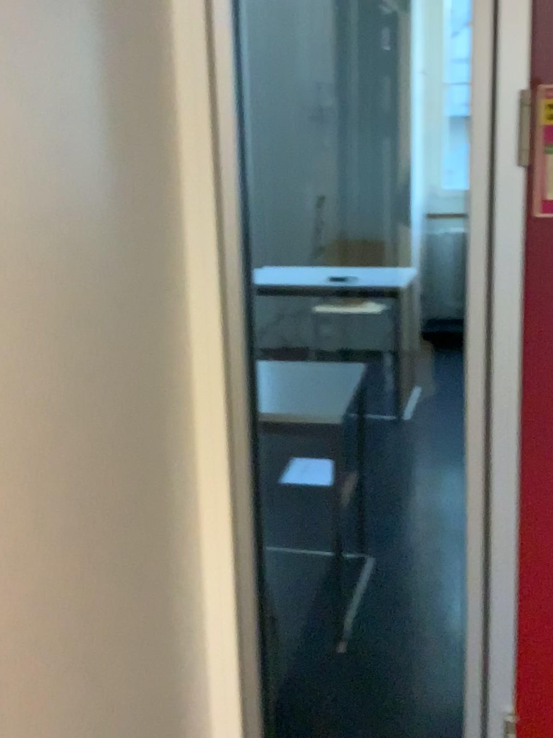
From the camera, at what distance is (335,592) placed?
3.10m

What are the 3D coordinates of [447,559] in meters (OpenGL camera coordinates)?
(0.63, -0.69, -3.31)

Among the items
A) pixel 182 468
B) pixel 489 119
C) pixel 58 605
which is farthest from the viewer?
pixel 182 468

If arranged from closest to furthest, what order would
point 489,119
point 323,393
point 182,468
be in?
point 489,119 < point 182,468 < point 323,393

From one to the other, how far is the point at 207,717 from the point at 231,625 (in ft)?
0.59

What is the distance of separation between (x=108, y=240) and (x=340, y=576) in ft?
7.09

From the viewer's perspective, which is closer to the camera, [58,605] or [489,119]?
[58,605]

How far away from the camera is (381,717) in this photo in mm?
2459

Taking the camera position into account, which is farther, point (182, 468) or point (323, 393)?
point (323, 393)

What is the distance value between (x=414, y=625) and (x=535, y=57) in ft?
6.51

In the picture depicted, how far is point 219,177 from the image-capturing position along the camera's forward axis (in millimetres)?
1593

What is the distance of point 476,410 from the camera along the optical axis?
1.57m

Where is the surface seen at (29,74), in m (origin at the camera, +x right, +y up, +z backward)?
(-0.30, 0.36, -1.06)

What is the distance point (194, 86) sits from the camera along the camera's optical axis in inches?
60.5

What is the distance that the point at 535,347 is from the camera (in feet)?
4.98

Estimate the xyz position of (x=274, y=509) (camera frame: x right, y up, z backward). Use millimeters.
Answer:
(-11, -575, -3709)

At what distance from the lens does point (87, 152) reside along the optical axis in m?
1.22

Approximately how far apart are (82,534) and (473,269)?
0.78 m

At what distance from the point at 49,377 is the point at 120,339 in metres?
0.23

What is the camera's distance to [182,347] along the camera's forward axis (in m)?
1.63

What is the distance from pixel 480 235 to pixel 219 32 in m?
0.58

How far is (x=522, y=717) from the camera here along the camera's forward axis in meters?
1.71
